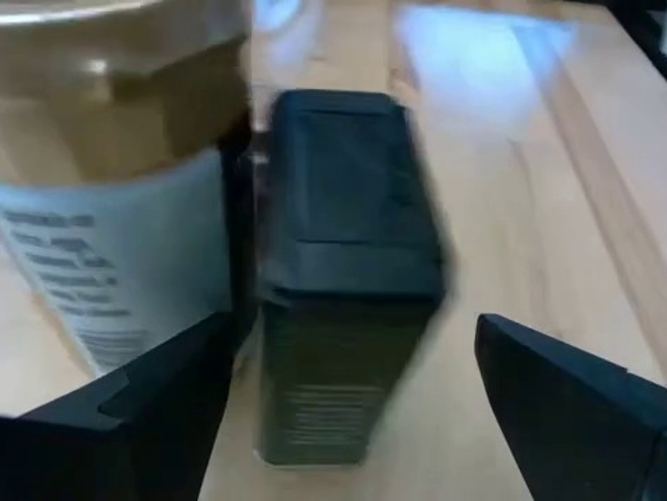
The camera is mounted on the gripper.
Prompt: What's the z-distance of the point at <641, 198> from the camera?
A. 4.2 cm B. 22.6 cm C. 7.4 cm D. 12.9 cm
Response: B

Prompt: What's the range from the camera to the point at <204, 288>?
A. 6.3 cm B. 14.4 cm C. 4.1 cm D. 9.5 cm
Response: D

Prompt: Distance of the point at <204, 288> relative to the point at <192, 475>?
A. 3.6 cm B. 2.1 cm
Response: A

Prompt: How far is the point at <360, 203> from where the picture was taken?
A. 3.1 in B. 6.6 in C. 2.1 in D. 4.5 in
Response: A

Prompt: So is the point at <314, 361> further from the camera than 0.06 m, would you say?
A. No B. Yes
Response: B

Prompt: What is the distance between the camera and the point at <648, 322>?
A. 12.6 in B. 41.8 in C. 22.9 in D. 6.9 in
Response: D

